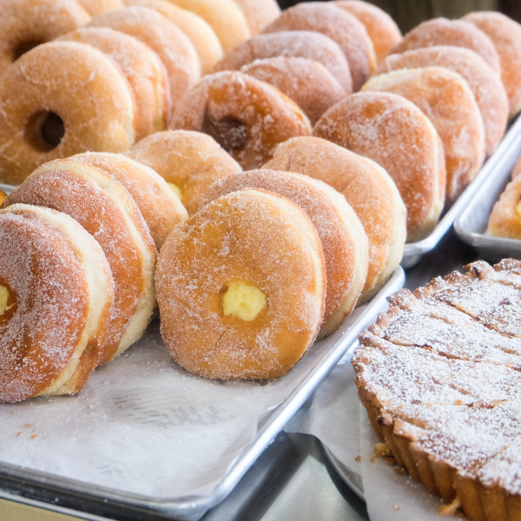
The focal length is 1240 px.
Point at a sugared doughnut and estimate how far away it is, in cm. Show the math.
Position in the image: (109, 234)
Edges: (60, 159), (146, 327)
Apparent size = √((146 - 60)² + (327 - 159)²) = 189 px
Actual size ≈ 9.6 cm
Distance = focal length × actual size / apparent size = 1240 × 9.6 / 189 = 63.0 cm
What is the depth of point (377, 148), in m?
0.726
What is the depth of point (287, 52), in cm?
83.7
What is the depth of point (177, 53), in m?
0.865
